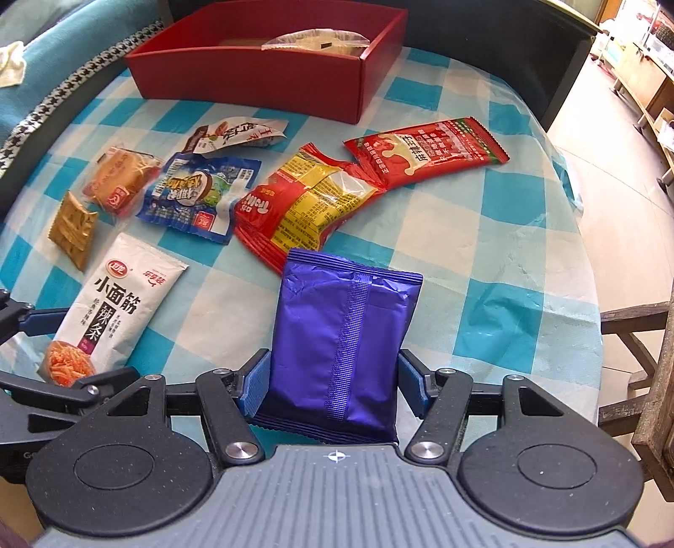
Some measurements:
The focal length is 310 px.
What distance is the spot at pixel <197, 99> from the camera at? No need to be exact. Use a full sentence.
=> Looking through the camera, the spot at pixel <197, 99> is about 28 cm away.
Compute the depth of the spot at pixel <75, 294> in camera coordinates. No need to be exact. Use a full sentence.
=> Relative to the camera, the spot at pixel <75, 294> sits at a depth of 19 cm.
How far do you reckon the spot at pixel <118, 70> is from the spot at pixel <415, 243>? No need to be exact. Use a full sentence.
=> The spot at pixel <415, 243> lies at a distance from the spot at pixel <118, 70> of about 52 cm.
How far into the scene is the spot at pixel <118, 70>, counting from the camera? No need to be exact. Use a full sentence.
=> Measured from the camera, the spot at pixel <118, 70> is 32 cm away.
Guess how far the spot at pixel <415, 243> is from the lens. No need to be exact. Use a full sentence.
=> From the viewpoint of this photo, the spot at pixel <415, 243> is 21 cm away.
Okay, the spot at pixel <316, 301> versus the spot at pixel <545, 294>: which one's closer to the camera? Use a full sentence.
=> Comparing the spot at pixel <316, 301> and the spot at pixel <545, 294>, the smaller distance from the camera belongs to the spot at pixel <316, 301>.
Distance of the spot at pixel <228, 291> from the lens? No need to be exact. Use a full sentence.
=> The estimated depth of the spot at pixel <228, 291> from the camera is 19 cm.
